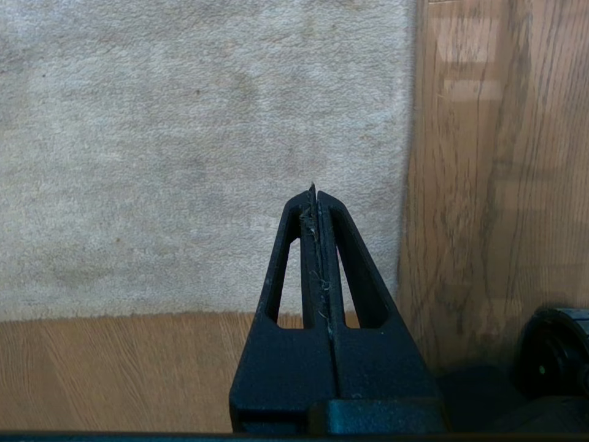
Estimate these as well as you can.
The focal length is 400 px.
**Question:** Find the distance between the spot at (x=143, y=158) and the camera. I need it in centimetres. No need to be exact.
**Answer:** 43 cm.

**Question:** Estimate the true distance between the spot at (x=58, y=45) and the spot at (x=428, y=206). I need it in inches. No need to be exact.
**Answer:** 17 in.

